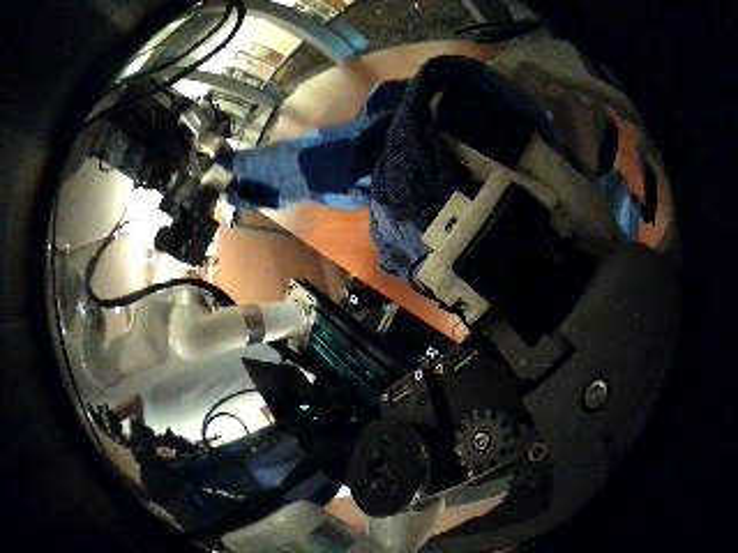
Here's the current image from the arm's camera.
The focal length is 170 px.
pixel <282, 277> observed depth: 180.6 cm
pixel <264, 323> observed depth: 34.9 cm
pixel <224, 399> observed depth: 44.5 cm
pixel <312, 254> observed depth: 150.4 cm
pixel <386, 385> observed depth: 31.0 cm
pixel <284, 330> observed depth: 39.1 cm
